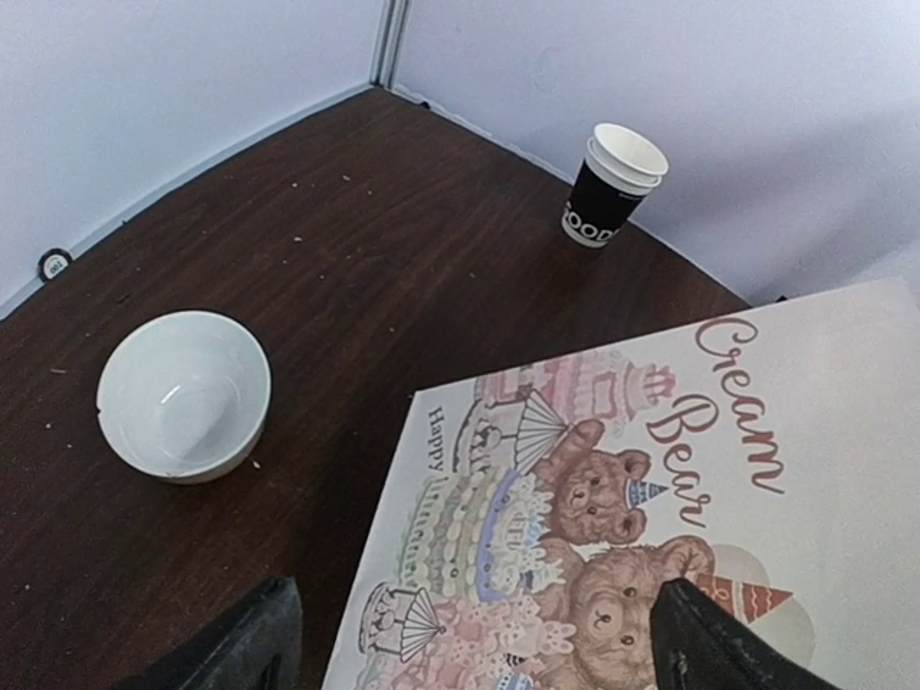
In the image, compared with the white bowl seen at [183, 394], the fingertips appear lower.
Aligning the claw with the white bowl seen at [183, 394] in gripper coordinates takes 206 millimetres to the left and 59 millimetres down.
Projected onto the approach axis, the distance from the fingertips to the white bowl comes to 196 millimetres.
